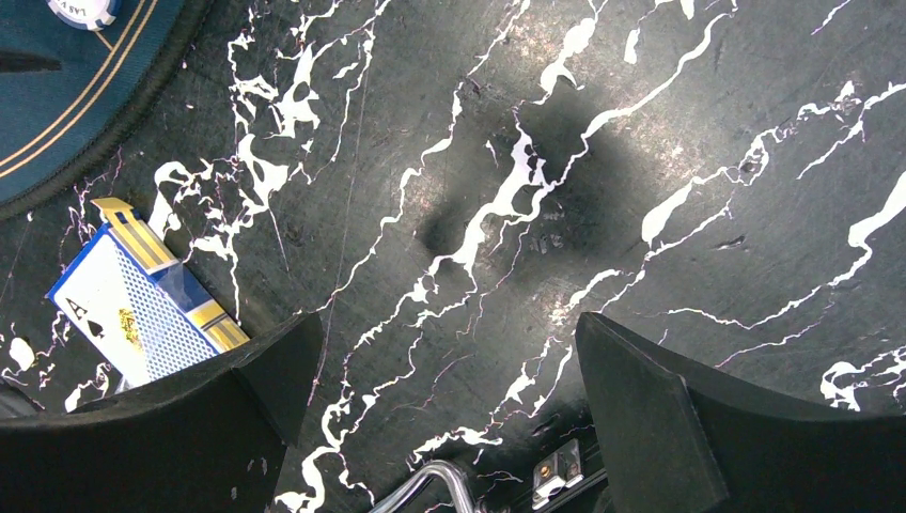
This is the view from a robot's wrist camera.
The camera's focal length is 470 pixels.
[INFO] distance, fingertips to the metal handle (cm): 11.9
